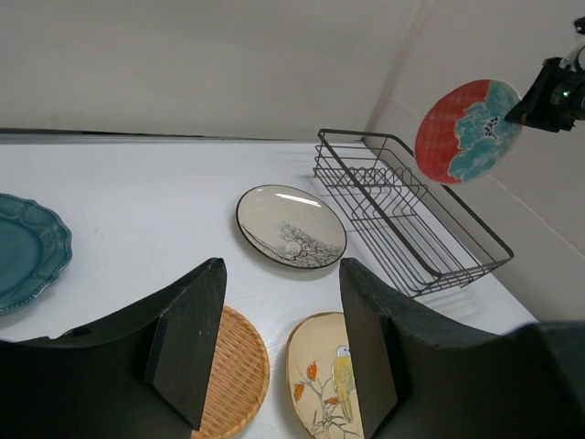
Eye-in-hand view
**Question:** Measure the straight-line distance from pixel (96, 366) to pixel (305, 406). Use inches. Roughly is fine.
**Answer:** 17

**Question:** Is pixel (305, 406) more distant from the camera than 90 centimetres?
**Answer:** no

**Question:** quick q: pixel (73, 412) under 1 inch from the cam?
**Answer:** no

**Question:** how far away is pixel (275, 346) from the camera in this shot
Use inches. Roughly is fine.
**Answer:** 19

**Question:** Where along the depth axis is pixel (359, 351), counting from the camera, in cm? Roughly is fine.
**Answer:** 11

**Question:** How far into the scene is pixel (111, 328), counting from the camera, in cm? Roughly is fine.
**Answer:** 8

